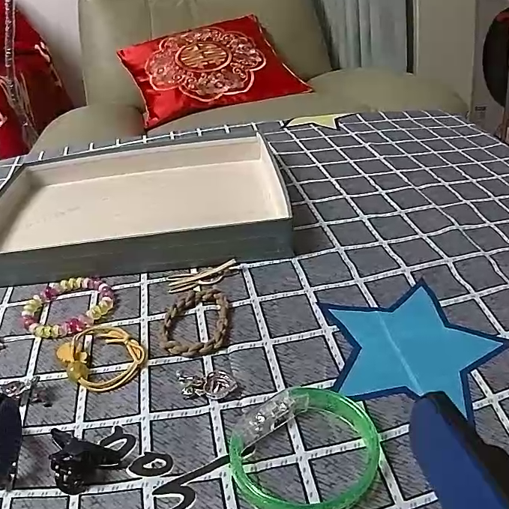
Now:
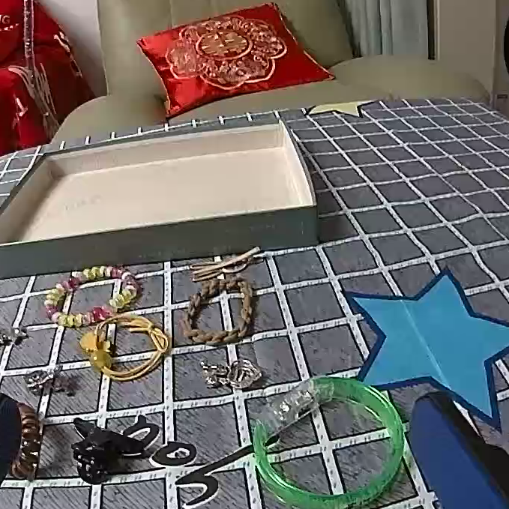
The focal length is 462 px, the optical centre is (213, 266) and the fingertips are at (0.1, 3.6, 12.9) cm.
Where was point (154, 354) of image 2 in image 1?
[130, 366]
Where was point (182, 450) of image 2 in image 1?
[159, 461]
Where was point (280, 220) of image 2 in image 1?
[256, 232]
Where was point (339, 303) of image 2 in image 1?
[314, 315]
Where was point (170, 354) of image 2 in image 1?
[146, 365]
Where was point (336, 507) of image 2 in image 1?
out of view
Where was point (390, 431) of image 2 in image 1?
[366, 440]
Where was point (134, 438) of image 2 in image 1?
[111, 449]
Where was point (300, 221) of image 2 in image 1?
[276, 233]
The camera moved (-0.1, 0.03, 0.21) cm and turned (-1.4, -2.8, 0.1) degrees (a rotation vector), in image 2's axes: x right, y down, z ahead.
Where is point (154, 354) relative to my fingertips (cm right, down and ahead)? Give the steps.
Match in image 1: (130, 366)
Lens distortion: small
Corrected for the turn = (130, 366) rotated by (1.4, 2.8, -0.1) degrees = (154, 354)
Parallax in x = 154 - 154 = 0 px, too small to triangulate
Estimated depth ~ 27.7 cm
Right of the camera = (x - centre x) * depth / focal length = (154 - 213) * 27.7 / 462 = -3.5 cm
Down from the camera = (y - centre y) * depth / focal length = (354 - 266) * 27.7 / 462 = 5.3 cm
Offset = (right, down, depth) - fingertips = (-3.5, 5.3, 27.7) - (0.1, 3.6, 12.9) = (-3.6, 1.7, 14.8) cm
Between the fingers? no
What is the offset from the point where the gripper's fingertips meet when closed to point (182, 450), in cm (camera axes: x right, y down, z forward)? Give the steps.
Match in image 1: (159, 461)
Lens distortion: too large to triangulate
Estimated depth ~ 22.3 cm
Right of the camera ~ -1.6 cm
Down from the camera ~ 9.5 cm
Offset = (right, down, depth) - fingertips = (-1.6, 9.5, 22.3) - (0.1, 3.6, 12.9) = (-1.7, 5.9, 9.4) cm
Between the fingers? no
